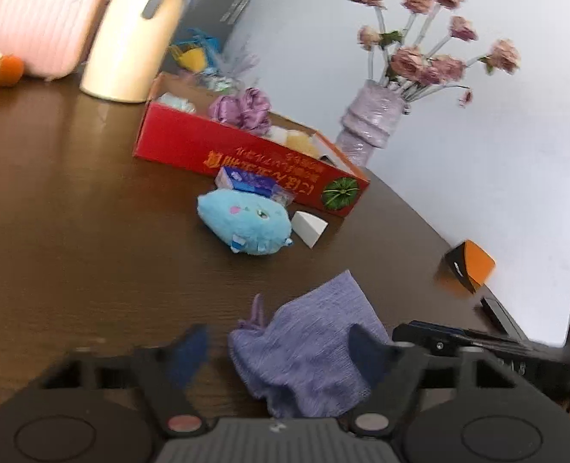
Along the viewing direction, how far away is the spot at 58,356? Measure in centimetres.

12.8 centimetres.

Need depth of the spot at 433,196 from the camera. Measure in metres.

0.821 metres.

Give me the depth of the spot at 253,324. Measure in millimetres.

209 millimetres.

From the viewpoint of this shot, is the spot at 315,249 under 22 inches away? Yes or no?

Yes.

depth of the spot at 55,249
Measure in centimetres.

18.2 centimetres.

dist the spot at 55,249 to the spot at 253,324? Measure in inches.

6.0 inches.

